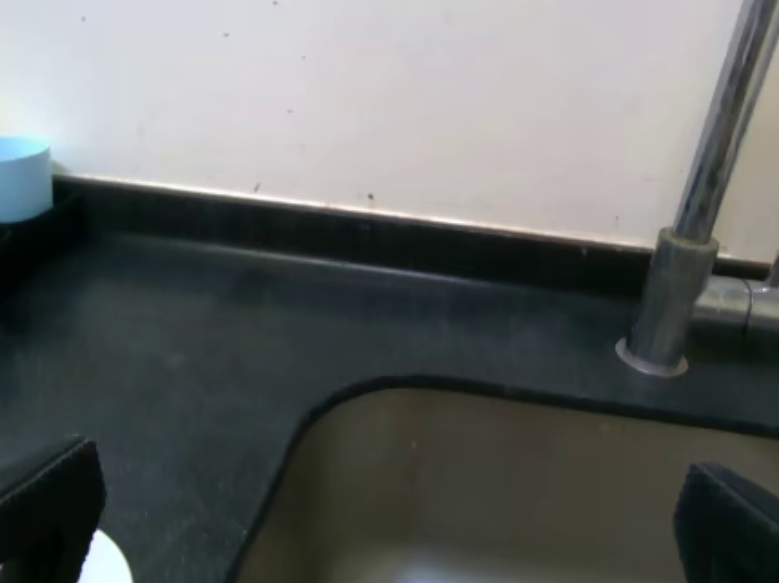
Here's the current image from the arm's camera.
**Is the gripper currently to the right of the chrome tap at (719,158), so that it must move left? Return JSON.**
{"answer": false}

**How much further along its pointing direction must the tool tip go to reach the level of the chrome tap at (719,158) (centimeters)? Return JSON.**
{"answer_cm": 26.5}

